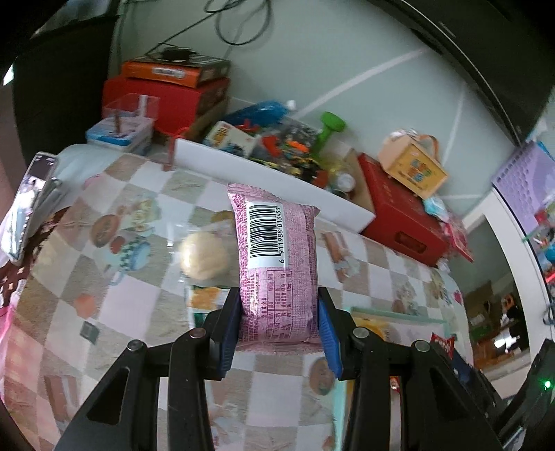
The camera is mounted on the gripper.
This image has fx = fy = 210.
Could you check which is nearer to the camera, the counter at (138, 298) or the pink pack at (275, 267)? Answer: pink pack
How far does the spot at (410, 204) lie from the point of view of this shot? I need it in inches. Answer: 20.7
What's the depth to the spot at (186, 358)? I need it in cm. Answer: 6.0
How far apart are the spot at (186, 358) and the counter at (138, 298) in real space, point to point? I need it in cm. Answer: 18.7
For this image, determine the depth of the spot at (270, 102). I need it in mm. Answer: 473
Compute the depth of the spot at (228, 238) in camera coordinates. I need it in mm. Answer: 244
